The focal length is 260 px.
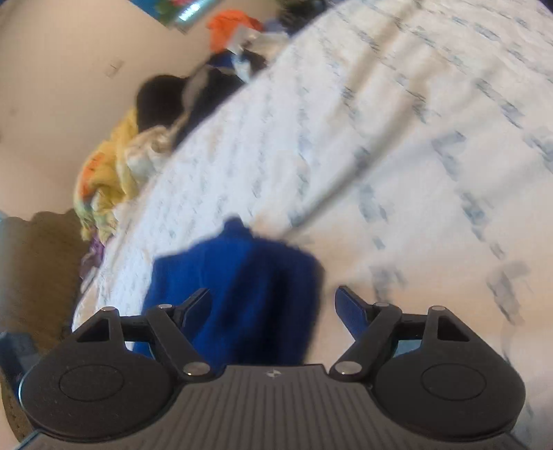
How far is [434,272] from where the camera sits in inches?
4.81

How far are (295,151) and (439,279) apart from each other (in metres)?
0.199

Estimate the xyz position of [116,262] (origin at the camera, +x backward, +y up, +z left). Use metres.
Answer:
(-0.603, -0.083, 0.433)

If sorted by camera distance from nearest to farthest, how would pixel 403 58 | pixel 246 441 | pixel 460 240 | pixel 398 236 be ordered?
pixel 246 441 < pixel 460 240 < pixel 398 236 < pixel 403 58

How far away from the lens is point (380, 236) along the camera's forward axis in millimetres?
158

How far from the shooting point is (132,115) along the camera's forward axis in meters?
0.895

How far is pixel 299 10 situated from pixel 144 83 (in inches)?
25.74

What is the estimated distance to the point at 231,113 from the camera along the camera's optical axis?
0.518 metres

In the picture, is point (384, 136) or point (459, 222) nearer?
point (459, 222)

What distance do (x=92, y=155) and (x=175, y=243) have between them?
910mm

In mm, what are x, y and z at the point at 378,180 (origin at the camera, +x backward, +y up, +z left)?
(-178, 38, -76)

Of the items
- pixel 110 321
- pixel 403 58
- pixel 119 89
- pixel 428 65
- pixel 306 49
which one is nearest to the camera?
pixel 110 321

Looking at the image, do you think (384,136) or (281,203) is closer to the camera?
(384,136)

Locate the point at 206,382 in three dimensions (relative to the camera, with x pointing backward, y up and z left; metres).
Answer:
(-0.053, -0.036, 0.017)

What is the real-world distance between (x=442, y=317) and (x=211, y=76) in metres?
1.059

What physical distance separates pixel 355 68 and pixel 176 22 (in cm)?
211.0

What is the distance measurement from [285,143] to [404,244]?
0.198 meters

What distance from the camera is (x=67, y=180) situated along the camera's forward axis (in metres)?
1.753

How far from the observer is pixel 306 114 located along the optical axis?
29.1 centimetres

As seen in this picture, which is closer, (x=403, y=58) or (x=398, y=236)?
(x=398, y=236)

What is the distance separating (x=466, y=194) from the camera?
4.90 inches

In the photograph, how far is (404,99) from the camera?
190 millimetres

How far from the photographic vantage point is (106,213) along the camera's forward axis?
0.865 meters
